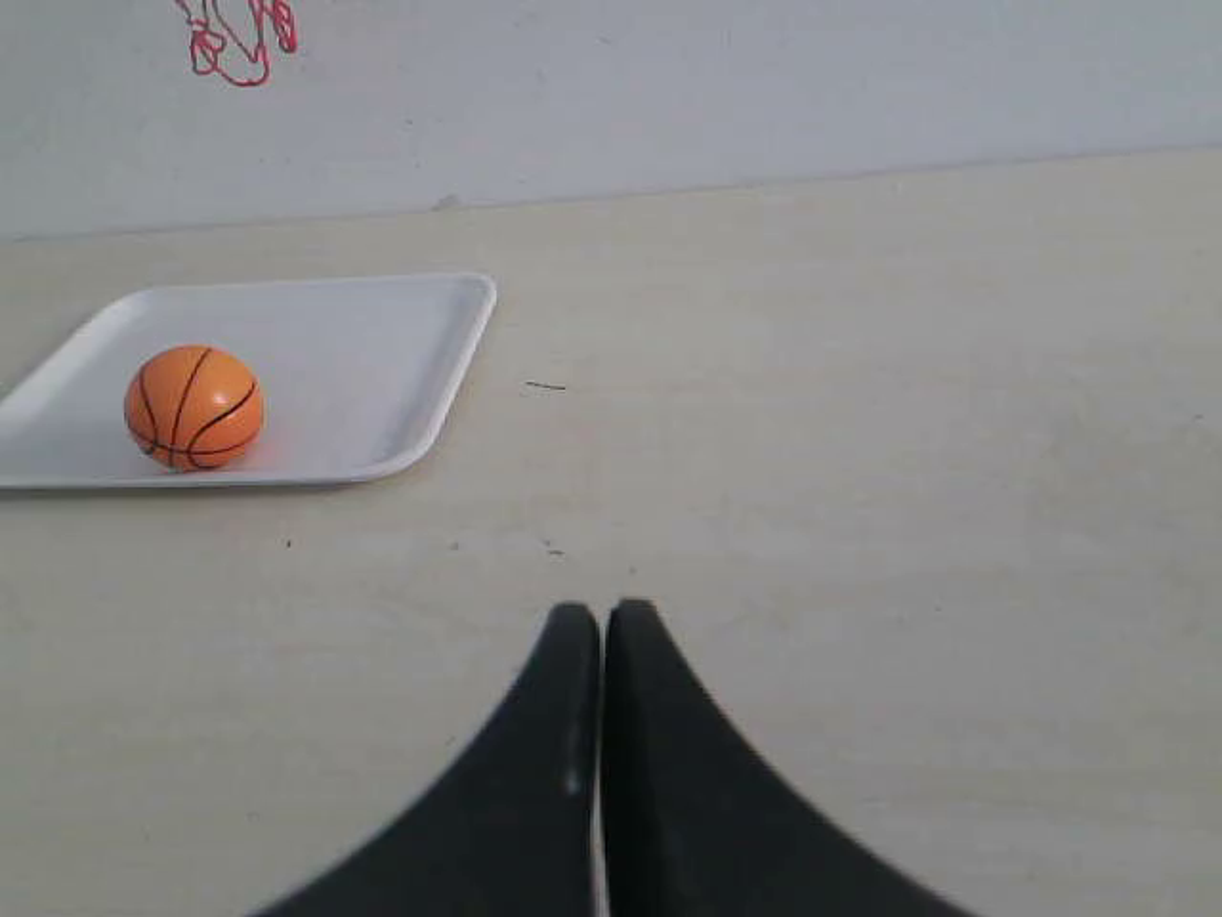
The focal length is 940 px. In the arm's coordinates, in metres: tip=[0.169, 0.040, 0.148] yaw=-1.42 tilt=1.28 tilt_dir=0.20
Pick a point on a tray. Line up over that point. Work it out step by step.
Tray: pixel (384, 344)
Where the gripper would land: below the picture
Error right in the picture ≈ -0.153 m
Error up in the picture ≈ 0.378 m
Picture right, in the arm's axes = (cos(yaw), sin(yaw)) = (cos(-1.42), sin(-1.42)) = (0.150, -0.989)
Picture up, in the arm's axes = (-sin(yaw), cos(yaw)) = (0.989, 0.150)
Move = error right × picture right + error up × picture up = -0.153 × (0.150, -0.989) + 0.378 × (0.989, 0.150) = (0.351, 0.208) m
New position = tip + move = (0.169, 0.040) + (0.351, 0.208) = (0.520, 0.248) m
Distance to move = √(0.351² + 0.208²) = 0.408 m
Lined up to begin with (within 0.02 m)? 0.408 ≥ 0.02, so no
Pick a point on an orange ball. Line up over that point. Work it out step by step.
Orange ball: pixel (193, 405)
Where the gripper would land: below the picture
Error right in the picture ≈ -0.204 m
Error up in the picture ≈ 0.266 m
Picture right, in the arm's axes = (cos(yaw), sin(yaw)) = (cos(-1.42), sin(-1.42)) = (0.150, -0.989)
Picture up, in the arm's axes = (-sin(yaw), cos(yaw)) = (0.989, 0.150)
Move = error right × picture right + error up × picture up = -0.204 × (0.150, -0.989) + 0.266 × (0.989, 0.150) = (0.232, 0.242) m
New position = tip + move = (0.169, 0.040) + (0.232, 0.242) = (0.401, 0.282) m
Distance to move = √(0.232² + 0.242²) = 0.335 m
Lined up to begin with (within 0.02 m)? 0.335 ≥ 0.02, so no
